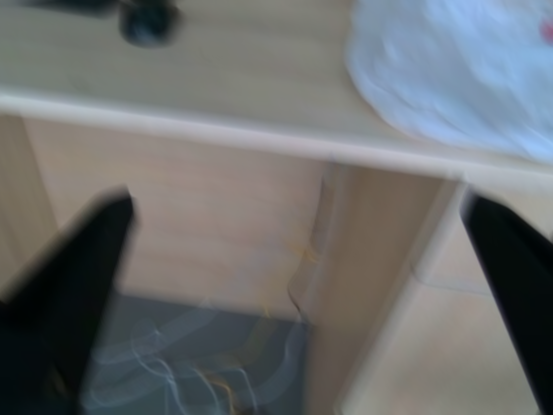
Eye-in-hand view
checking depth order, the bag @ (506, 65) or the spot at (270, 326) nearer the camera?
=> The bag @ (506, 65)
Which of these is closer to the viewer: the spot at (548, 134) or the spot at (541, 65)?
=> The spot at (541, 65)
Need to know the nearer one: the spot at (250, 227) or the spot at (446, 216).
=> The spot at (446, 216)
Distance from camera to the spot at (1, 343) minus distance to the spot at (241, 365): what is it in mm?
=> -1096 millimetres
